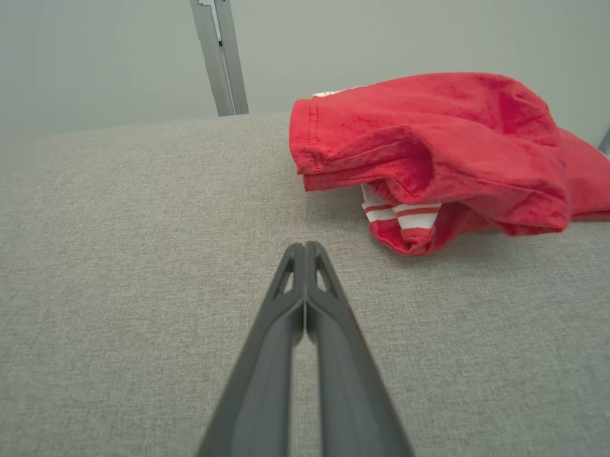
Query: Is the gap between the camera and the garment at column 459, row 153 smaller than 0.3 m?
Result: Yes.
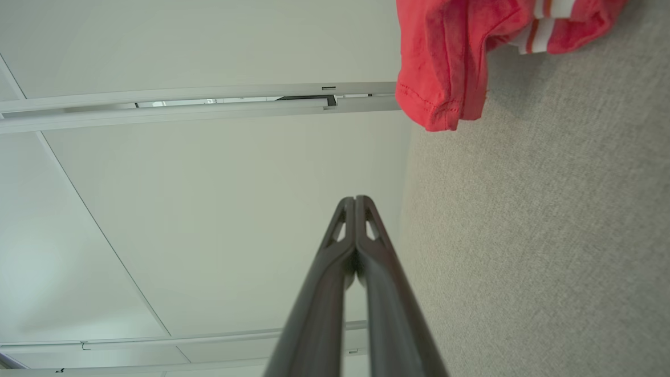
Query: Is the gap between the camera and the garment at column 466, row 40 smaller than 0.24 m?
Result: Yes.
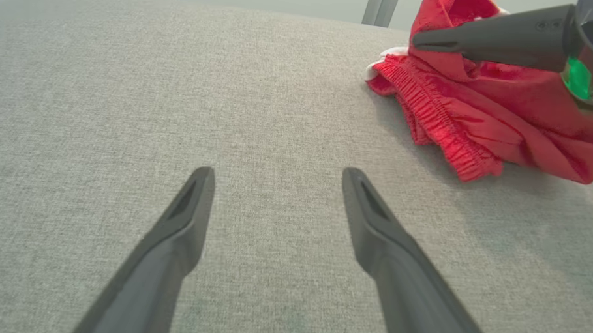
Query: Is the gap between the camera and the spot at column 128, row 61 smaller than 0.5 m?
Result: Yes.
